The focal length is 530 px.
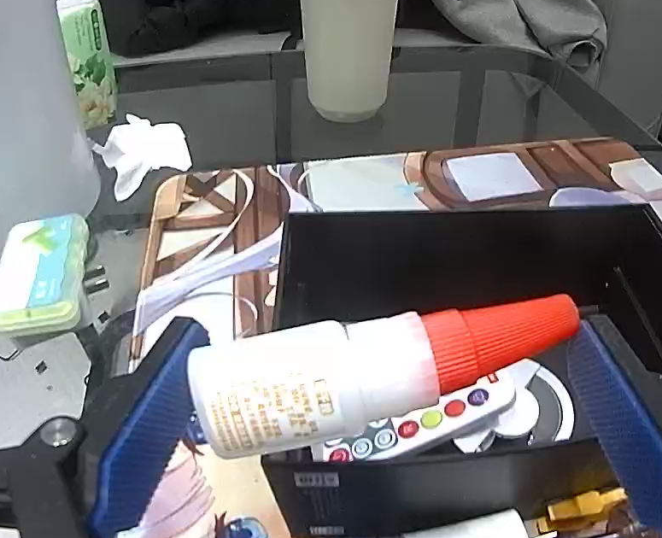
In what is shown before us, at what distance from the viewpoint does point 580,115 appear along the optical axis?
1.464ft

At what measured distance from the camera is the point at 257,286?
0.966ft

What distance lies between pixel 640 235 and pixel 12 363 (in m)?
0.336

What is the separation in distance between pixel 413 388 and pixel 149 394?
0.165 ft

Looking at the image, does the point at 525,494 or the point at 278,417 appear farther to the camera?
the point at 525,494

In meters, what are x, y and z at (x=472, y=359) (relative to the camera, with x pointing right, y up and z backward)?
(0.028, -0.019, -0.103)

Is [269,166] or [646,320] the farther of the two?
[269,166]

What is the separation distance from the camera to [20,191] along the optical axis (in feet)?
0.972

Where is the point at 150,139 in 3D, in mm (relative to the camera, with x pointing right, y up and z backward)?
(-144, 97, -388)

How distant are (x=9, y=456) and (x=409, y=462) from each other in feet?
0.337

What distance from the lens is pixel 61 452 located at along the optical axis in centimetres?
7.2

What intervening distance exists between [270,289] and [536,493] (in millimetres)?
179

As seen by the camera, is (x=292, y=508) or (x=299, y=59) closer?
(x=292, y=508)

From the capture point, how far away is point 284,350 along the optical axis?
104 millimetres

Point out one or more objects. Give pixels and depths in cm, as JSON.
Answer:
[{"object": "black box", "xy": [481, 244], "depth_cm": 23.4}, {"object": "red-capped white bottle", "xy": [370, 372], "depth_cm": 10.1}]

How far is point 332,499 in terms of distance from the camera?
0.158 meters

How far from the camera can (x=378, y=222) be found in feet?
0.739

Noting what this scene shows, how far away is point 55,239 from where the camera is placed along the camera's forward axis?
0.879 feet
